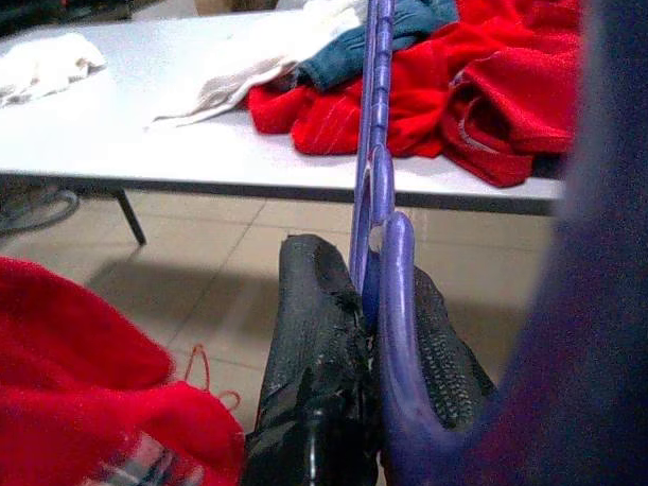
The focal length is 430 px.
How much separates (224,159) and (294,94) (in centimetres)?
8.2

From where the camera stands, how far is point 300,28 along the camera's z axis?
1.409ft

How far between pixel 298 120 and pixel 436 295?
308 millimetres

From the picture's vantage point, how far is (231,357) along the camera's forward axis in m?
1.060

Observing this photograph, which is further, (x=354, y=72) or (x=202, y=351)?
(x=202, y=351)

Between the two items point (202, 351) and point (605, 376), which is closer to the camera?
point (605, 376)

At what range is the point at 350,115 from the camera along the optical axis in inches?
12.75

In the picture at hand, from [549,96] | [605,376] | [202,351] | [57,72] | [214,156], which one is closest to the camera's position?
[605,376]

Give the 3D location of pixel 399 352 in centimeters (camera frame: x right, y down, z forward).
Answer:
(1.1, 1.6, 6.1)

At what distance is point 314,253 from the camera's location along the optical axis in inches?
3.24

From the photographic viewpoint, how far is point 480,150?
0.284 metres

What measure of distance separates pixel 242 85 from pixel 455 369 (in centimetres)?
41.1

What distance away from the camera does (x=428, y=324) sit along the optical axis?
2.66 inches

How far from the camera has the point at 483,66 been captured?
11.27 inches

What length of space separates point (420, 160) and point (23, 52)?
699 millimetres

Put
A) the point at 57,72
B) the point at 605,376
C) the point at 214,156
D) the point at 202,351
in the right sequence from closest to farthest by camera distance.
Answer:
the point at 605,376 → the point at 214,156 → the point at 57,72 → the point at 202,351

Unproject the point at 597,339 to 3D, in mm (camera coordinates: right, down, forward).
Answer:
(32, 11, 50)

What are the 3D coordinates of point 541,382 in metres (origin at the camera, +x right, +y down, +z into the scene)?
(0.027, 0.017, 0.053)

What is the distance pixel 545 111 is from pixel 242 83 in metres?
0.276

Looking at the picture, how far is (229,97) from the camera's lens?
1.446ft

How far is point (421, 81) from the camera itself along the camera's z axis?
1.034 feet

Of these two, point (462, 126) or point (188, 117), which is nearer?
point (462, 126)

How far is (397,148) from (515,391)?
0.275 metres
